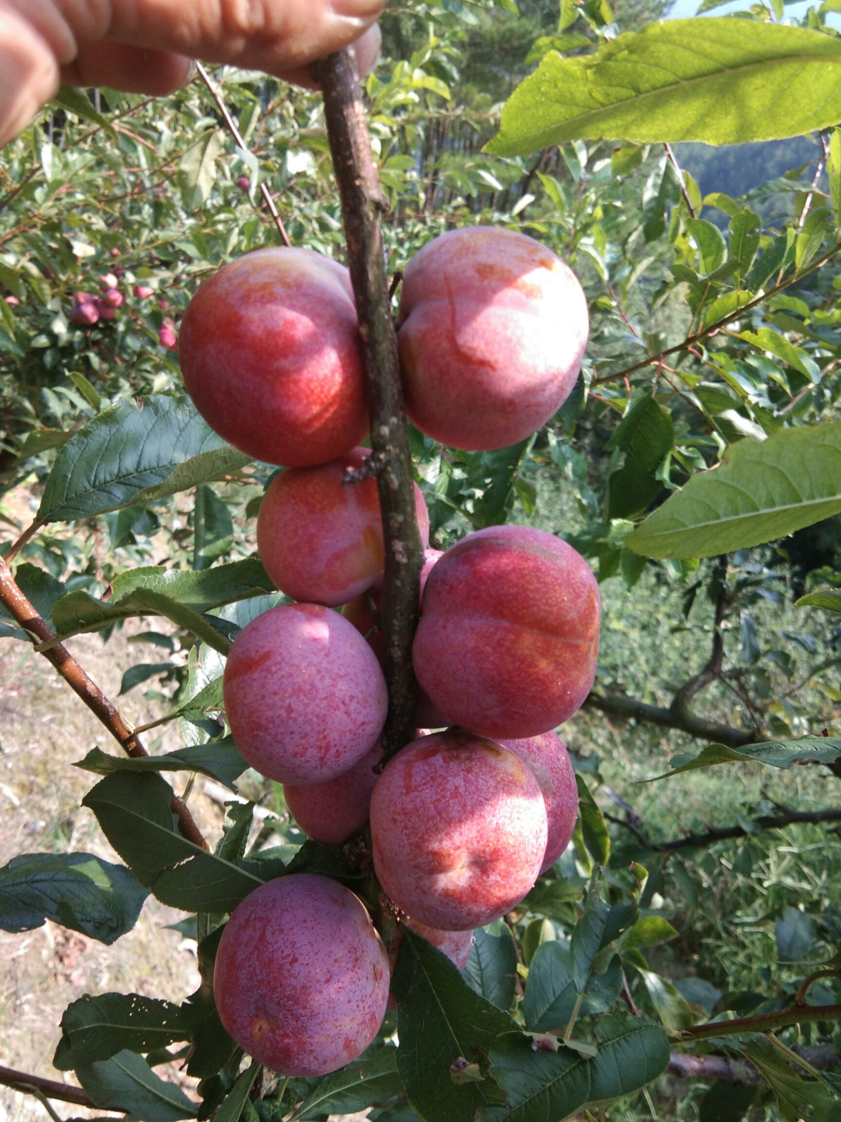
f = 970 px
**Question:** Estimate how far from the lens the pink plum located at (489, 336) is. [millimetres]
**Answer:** 215 mm.

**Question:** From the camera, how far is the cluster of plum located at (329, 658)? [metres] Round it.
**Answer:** 0.22 m.

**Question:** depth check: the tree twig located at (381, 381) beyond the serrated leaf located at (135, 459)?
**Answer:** No.

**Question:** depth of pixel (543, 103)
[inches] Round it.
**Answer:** 8 in.

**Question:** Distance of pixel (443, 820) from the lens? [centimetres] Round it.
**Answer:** 22 cm.

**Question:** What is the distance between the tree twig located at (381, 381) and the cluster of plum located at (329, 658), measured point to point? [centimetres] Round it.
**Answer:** 6 cm.

